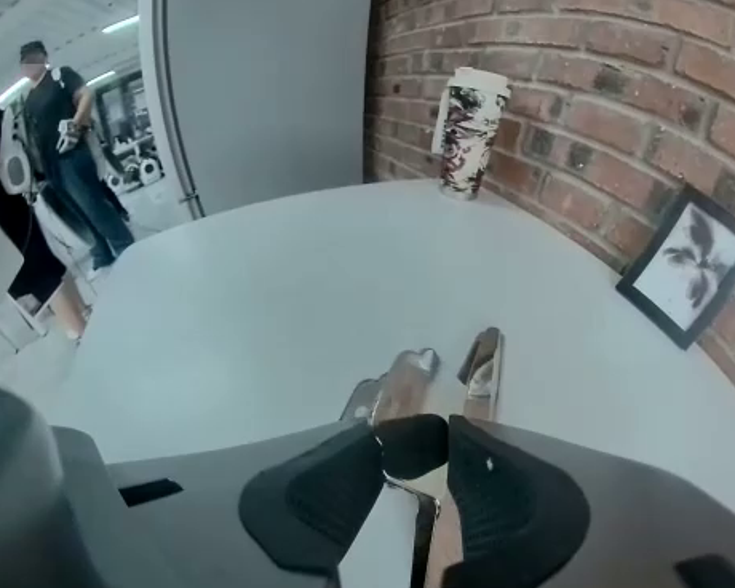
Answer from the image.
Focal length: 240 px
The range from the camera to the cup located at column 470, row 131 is 0.271 meters.
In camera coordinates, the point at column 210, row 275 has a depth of 0.229 meters.
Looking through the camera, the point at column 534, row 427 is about 0.109 meters away.
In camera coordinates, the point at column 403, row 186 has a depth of 0.382 meters.
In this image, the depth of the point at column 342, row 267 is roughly 0.226 meters.
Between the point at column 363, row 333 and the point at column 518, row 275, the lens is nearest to the point at column 363, row 333.
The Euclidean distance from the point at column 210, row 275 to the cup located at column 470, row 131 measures 0.354 meters.
